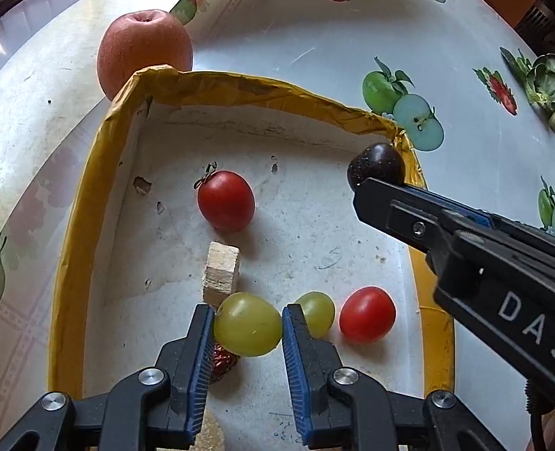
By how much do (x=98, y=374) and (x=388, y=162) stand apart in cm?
16.9

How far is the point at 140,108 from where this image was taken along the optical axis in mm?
171

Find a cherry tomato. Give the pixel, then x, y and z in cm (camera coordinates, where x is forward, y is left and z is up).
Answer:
(225, 201), at (16.7, 2.6, 1.3)

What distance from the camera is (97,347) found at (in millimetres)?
137

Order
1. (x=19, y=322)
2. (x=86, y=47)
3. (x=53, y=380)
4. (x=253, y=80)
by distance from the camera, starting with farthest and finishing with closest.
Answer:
(x=86, y=47)
(x=253, y=80)
(x=19, y=322)
(x=53, y=380)

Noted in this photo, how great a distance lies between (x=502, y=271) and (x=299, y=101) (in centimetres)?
17.3

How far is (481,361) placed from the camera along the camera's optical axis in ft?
0.67

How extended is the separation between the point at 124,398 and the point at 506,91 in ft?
1.62

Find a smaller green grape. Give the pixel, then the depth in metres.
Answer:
(316,313), 0.162 metres

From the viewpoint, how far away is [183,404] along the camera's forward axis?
7.0 centimetres

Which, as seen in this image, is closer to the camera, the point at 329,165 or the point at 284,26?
the point at 329,165

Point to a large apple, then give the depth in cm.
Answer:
(143,49), 16.8 cm

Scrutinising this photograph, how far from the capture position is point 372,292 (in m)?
0.17

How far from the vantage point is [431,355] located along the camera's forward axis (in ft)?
0.55

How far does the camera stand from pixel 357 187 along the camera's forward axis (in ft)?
0.44

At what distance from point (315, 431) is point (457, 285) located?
47 mm

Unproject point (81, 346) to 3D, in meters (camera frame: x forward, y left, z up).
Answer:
(0.119, 0.086, -0.054)

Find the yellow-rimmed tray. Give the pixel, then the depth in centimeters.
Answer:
[263,91], 19.3 centimeters

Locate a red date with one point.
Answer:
[221,362]

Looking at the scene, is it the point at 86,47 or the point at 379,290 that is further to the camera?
the point at 86,47

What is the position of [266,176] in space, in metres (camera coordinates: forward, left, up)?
(0.209, 0.007, 0.031)

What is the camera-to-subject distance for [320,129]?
0.22 m
